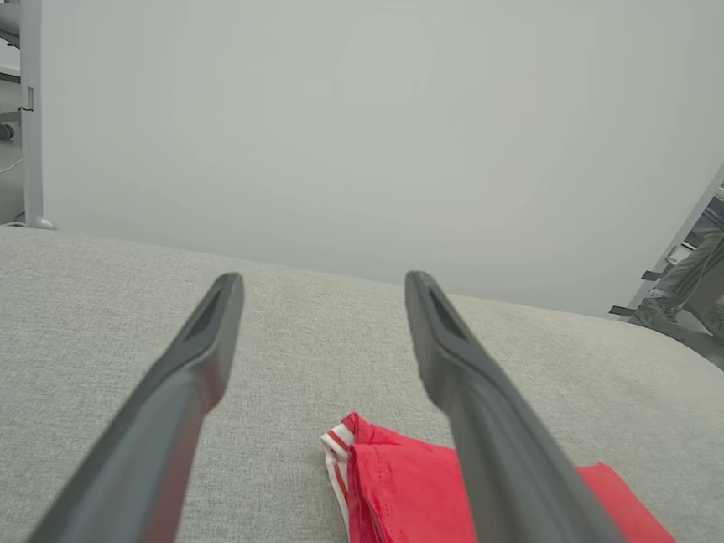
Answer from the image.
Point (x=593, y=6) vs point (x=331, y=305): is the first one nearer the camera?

no

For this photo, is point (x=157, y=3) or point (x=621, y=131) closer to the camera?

point (x=157, y=3)

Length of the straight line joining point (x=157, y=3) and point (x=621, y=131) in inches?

30.3 in

